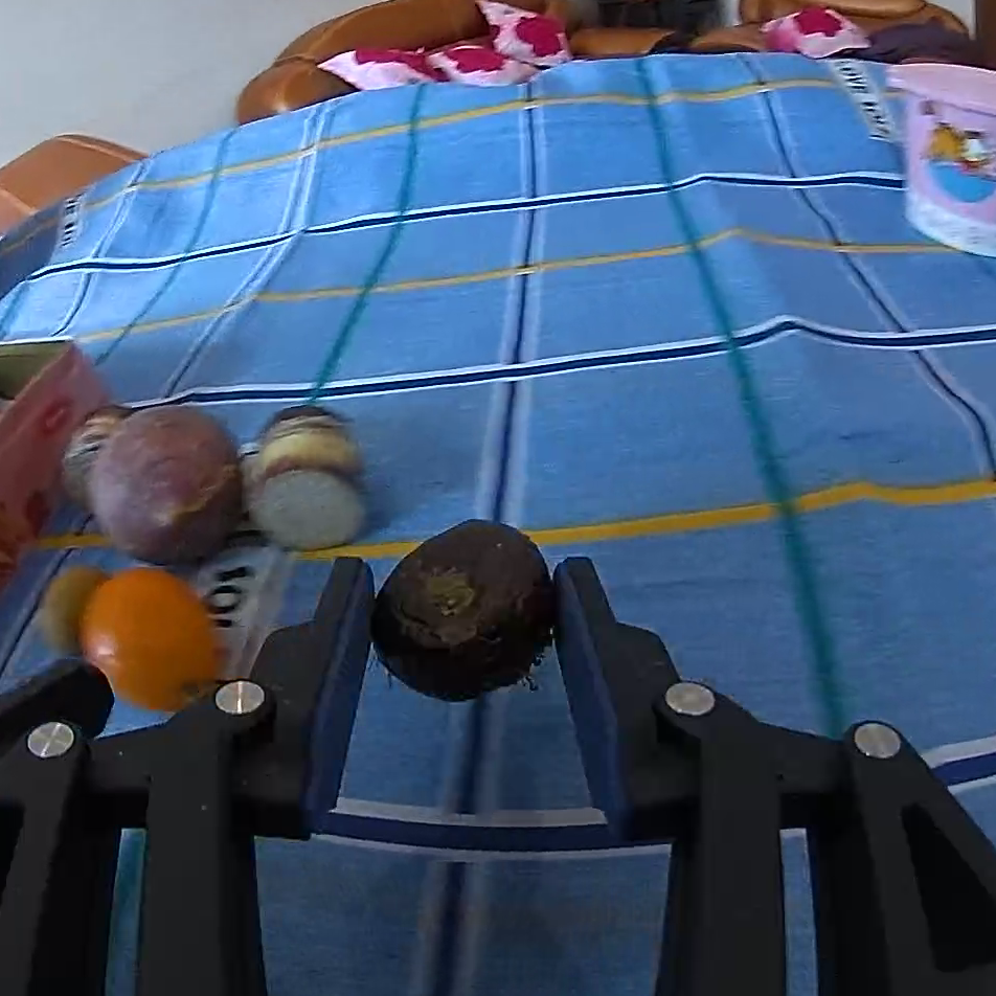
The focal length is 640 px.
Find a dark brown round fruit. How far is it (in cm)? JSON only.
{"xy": [463, 615], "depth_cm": 10.7}
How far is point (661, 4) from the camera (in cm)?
306.8
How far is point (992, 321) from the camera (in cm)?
19.6
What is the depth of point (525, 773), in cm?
11.9
